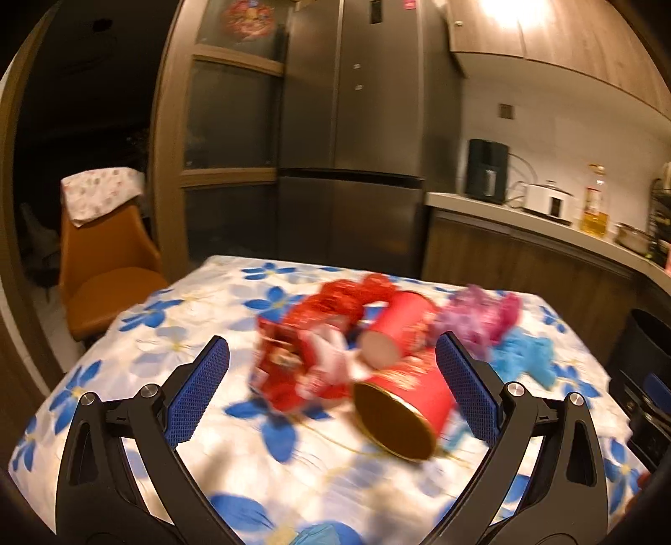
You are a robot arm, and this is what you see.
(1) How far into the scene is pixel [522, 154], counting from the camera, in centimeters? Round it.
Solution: 99 cm
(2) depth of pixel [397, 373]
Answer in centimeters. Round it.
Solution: 17 cm
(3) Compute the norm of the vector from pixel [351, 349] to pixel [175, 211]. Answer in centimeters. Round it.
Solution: 95 cm
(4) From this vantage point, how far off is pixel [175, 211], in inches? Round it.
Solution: 35 in
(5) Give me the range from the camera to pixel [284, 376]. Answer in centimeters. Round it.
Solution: 18 cm
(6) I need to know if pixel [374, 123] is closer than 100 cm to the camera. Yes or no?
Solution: Yes
